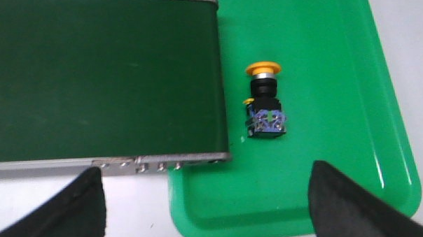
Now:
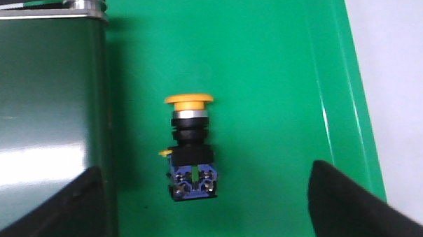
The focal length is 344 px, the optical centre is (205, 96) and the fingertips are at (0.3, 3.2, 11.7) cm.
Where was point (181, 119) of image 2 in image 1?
[258, 79]
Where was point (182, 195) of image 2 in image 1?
[261, 130]
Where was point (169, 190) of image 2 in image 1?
[249, 131]
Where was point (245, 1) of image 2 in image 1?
[299, 11]
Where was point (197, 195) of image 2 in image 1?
[271, 130]
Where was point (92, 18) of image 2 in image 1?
[210, 2]
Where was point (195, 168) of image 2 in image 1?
[270, 112]
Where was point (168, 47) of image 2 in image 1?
[248, 37]
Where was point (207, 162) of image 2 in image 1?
[278, 108]
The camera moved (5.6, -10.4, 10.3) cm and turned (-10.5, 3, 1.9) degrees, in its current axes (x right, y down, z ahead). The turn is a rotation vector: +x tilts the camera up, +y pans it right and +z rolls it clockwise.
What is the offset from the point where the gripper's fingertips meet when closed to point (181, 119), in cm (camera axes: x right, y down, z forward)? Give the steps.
Same point in image 1: (258, 79)
Lens distortion: small
With the camera's turn undone = (258, 79) rotated by (10.5, -3, -1.9) degrees = (239, 13)
Disparity in y = 13 - 119 = -106 px
Pixels from centre = 13 - 96 = -83 px
Depth = (focal length * move down - pixels from centre * move ahead) / disparity = (344 * (-10.4) - (-83) * 10.3) / (-106) = (-3577.6 - (-854.9)) / (-106) = -2722.7 / (-106) = 25.7 cm
Right of the camera = (x - centre x) * depth / focal length = (181 - 205) * 25.7 / 344 = -1.8 cm
Down from the camera = (y - centre y) * depth / focal length = (119 - 96) * 25.7 / 344 = 1.7 cm
Offset = (right, down, depth) - fingertips = (-1.8, 1.7, 25.7) - (0.3, 3.2, 11.7) = (-2.1, -1.5, 14.0) cm
Is that point where the fingertips would close? no
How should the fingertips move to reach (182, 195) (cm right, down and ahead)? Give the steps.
Same point in image 1: (261, 130)
Lens distortion: small
With the camera's turn undone = (261, 130) rotated by (10.5, -3, -1.9) degrees = (243, 65)
Disparity in y = 65 - 195 = -130 px
Pixels from centre = 65 - 96 = -31 px
Depth = (focal length * move down - pixels from centre * move ahead) / disparity = (344 * (-10.4) - (-31) * 10.3) / (-130) = (-3577.6 - (-319.3)) / (-130) = -3258.3 / (-130) = 25.1 cm
Right of the camera = (x - centre x) * depth / focal length = (182 - 205) * 25.1 / 344 = -1.7 cm
Down from the camera = (y - centre y) * depth / focal length = (195 - 96) * 25.1 / 344 = 7.2 cm
Offset = (right, down, depth) - fingertips = (-1.7, 7.2, 25.1) - (0.3, 3.2, 11.7) = (-2.0, 4.0, 13.4) cm
Is that point where the fingertips would close? no
